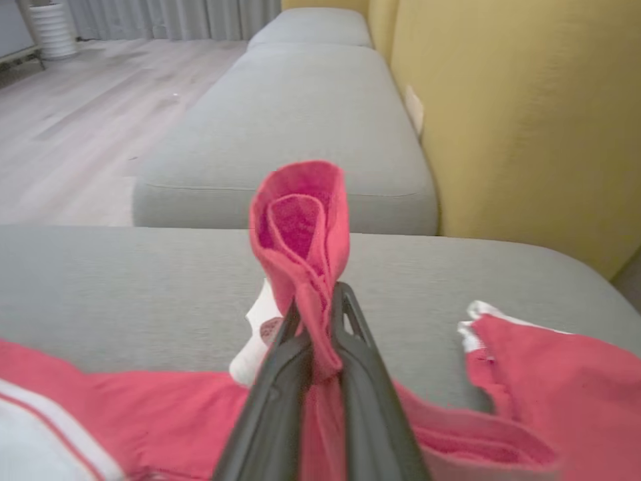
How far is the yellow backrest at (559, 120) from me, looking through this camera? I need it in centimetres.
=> 39.6 centimetres
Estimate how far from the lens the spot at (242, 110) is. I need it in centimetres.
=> 73.9 centimetres
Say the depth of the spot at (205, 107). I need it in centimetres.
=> 77.8 centimetres
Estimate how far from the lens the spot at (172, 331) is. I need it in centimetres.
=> 27.8 centimetres
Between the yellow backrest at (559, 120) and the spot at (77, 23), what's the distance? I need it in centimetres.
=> 431.5 centimetres
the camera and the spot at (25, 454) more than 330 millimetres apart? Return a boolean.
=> false
